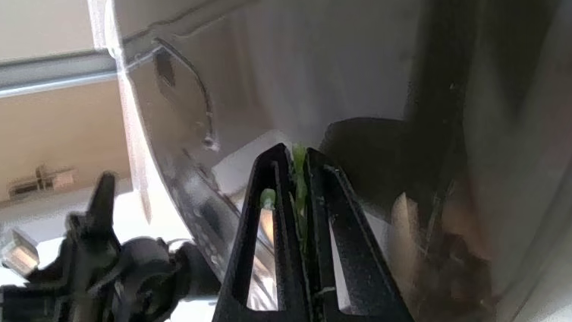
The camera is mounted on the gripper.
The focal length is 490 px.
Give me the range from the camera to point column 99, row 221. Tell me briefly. Point column 99, row 221 is at a depth of 1.8 ft.
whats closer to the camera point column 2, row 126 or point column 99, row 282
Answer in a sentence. Of the two, point column 2, row 126 and point column 99, row 282, the one nearest the camera is point column 99, row 282.
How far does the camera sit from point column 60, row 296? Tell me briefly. The depth of point column 60, row 296 is 1.8 ft.
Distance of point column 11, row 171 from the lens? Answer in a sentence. The estimated depth of point column 11, row 171 from the camera is 8.2 ft.
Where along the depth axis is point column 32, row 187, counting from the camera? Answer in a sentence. Point column 32, row 187 lies at roughly 8.4 ft from the camera.
